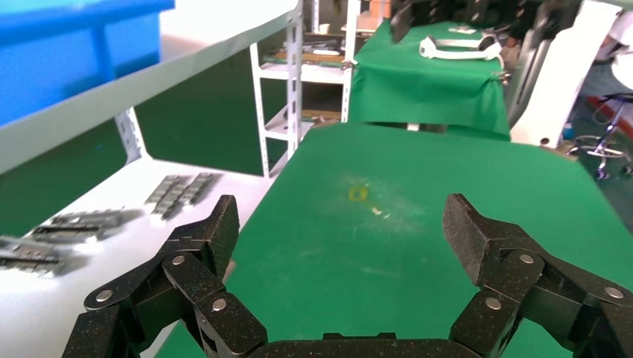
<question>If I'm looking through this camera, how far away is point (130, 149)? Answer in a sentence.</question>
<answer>Looking through the camera, point (130, 149) is about 0.834 m away.</answer>
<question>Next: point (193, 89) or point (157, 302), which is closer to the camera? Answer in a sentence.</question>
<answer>Looking at point (193, 89) and point (157, 302), the camera sits closer to point (157, 302).</answer>
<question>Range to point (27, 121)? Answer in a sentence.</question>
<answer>From the lens, point (27, 121) is about 0.190 m away.</answer>
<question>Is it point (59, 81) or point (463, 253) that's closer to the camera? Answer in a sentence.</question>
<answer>Comparing how far point (59, 81) and point (463, 253) are from the camera, the nearer is point (463, 253).</answer>
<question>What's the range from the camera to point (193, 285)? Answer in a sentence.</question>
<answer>The estimated depth of point (193, 285) from the camera is 0.093 m.</answer>
